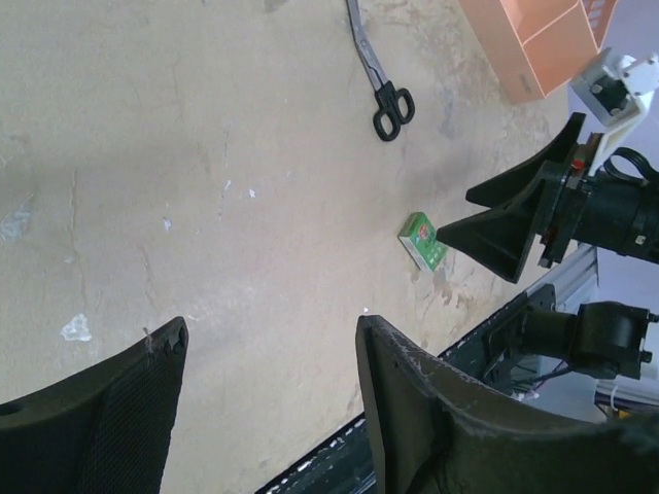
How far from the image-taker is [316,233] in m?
0.38

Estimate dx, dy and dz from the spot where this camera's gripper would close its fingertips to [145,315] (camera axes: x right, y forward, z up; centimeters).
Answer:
(-10.4, 13.6, -1.9)

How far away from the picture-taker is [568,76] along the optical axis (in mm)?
574

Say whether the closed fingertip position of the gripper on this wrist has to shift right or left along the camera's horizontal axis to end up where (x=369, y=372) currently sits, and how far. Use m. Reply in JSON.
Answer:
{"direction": "right", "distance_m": 0.029}

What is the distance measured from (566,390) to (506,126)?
0.46 m

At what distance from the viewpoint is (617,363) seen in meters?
0.51

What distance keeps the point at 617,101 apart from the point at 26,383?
40.1cm

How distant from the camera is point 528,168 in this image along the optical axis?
0.41 metres

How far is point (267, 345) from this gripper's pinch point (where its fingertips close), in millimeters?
212

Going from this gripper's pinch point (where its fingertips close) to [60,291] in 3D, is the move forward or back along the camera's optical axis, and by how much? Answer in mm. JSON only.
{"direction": "forward", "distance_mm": 100}

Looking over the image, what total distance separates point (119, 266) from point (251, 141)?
13.2cm

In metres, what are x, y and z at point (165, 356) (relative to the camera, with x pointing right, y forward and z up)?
(-0.045, 0.118, -0.030)

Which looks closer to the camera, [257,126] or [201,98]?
[201,98]

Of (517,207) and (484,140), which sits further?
(484,140)

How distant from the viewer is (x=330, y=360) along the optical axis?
0.40m

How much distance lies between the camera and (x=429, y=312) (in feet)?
1.64

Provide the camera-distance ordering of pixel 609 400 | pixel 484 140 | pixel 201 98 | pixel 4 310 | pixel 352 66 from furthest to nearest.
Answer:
pixel 609 400 → pixel 484 140 → pixel 352 66 → pixel 201 98 → pixel 4 310

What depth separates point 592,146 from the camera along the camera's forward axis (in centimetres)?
32.8

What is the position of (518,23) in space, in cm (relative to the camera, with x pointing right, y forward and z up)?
(22.6, 54.4, 26.8)

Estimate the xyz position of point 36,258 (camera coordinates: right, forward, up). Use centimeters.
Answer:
(-16.6, 23.9, -0.7)

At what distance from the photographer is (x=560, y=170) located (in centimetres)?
30.9

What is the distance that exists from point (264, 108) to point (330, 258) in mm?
138

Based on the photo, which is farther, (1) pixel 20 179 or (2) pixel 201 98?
(2) pixel 201 98

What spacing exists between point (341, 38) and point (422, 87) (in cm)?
12.0

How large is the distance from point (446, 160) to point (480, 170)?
0.07 metres

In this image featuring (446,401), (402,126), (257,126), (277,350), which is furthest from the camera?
(402,126)

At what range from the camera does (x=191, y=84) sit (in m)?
0.30
